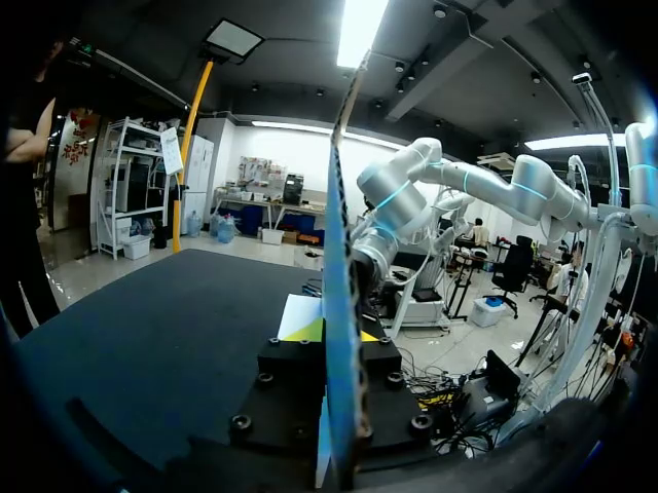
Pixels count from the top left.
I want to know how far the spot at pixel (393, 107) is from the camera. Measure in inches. Approximately 138.2 in.
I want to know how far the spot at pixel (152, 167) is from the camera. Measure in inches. Approximately 102.4 in.
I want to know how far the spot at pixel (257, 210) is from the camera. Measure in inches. Approximately 169.4 in.
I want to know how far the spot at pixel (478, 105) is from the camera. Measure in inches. Approximately 107.2 in.
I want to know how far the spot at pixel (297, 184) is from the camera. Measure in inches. Approximately 171.9 in.
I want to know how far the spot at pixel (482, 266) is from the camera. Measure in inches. Approximately 186.8 in.
